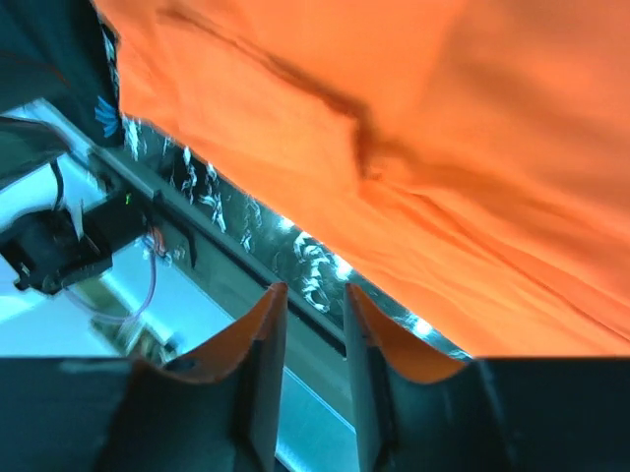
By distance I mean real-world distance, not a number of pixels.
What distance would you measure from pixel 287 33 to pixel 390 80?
0.059m

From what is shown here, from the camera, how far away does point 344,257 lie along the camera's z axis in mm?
277

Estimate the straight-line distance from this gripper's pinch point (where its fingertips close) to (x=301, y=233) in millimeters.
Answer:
159

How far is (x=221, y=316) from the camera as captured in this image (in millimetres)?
529

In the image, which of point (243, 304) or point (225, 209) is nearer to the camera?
point (225, 209)

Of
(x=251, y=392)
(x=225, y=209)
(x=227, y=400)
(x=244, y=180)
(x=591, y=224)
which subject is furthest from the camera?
(x=225, y=209)

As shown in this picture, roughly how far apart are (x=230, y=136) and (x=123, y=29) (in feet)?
0.348

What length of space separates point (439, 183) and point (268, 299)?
11.1cm

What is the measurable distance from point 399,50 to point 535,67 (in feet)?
0.178

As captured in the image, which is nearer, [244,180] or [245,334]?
[245,334]

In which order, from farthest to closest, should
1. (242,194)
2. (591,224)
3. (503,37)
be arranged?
(242,194), (591,224), (503,37)

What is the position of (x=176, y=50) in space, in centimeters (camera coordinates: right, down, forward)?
(-9.0, -12.0, 24.1)

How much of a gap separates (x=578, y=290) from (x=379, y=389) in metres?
0.151

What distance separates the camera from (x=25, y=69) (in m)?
0.191

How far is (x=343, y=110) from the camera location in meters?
0.189

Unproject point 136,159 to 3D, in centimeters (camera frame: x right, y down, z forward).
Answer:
(-20.4, -9.0, 42.7)

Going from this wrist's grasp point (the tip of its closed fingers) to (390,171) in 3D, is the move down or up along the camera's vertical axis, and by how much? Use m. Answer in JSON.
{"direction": "up", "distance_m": 0.055}

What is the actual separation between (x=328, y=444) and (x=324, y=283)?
34.1 centimetres

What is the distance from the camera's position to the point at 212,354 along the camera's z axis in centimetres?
8.0

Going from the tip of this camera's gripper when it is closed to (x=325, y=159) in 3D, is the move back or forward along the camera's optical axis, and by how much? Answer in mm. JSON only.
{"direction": "forward", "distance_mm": 68}

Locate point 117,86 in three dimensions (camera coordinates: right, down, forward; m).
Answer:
(-0.190, -0.146, 0.360)

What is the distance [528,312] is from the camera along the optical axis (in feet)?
0.673

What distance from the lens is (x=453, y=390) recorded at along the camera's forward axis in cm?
4.3

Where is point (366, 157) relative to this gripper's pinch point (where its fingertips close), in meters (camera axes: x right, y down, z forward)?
(0.027, -0.063, 0.053)

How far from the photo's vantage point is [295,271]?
1.133ft

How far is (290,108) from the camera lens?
20.9cm

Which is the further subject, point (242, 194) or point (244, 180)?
point (242, 194)
